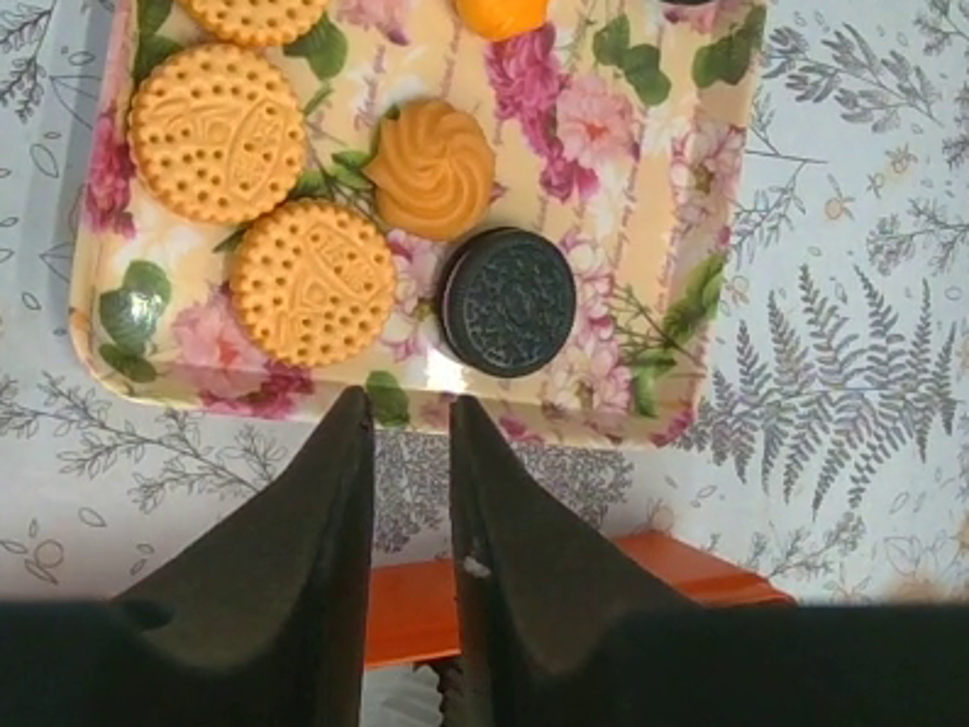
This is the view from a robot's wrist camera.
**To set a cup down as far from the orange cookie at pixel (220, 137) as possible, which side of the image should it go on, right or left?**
right

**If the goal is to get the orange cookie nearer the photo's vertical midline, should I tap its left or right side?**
left

